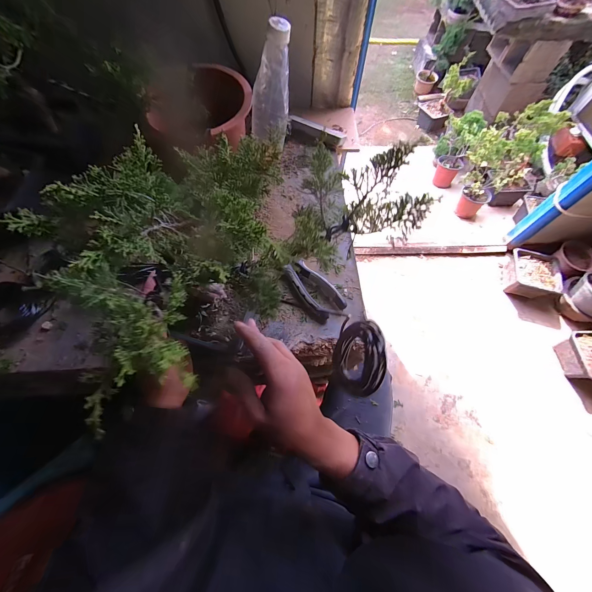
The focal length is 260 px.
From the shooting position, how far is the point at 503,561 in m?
0.25

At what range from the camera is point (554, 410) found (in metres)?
0.99

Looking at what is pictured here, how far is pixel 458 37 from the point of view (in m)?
1.74

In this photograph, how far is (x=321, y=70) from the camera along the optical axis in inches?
23.08

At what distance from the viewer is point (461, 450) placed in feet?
2.85

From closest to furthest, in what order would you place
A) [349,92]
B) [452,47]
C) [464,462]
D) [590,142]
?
[349,92] → [464,462] → [590,142] → [452,47]

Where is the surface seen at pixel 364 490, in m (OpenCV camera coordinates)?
(0.070, 0.199, 0.269)

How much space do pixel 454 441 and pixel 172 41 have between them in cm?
131.1

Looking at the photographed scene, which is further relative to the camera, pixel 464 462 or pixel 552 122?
pixel 552 122

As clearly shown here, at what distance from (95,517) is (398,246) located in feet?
3.89

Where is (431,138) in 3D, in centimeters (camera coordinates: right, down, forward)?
(87.2, -101.6, 169.8)

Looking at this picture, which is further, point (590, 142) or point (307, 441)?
point (590, 142)

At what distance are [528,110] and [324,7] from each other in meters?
1.34

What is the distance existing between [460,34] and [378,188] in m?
1.27

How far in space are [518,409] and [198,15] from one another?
1.63 metres

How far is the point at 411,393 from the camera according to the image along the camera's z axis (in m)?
0.91

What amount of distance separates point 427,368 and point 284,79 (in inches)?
49.87

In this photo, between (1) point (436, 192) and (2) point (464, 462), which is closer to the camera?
(2) point (464, 462)

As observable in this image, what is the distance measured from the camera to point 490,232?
4.095 ft

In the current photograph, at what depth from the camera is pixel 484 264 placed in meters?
1.17

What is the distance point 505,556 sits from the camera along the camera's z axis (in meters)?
0.25

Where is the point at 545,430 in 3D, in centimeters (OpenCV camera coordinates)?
(98.3, 52.7, 103.8)

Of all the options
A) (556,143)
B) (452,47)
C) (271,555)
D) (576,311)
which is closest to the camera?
(271,555)
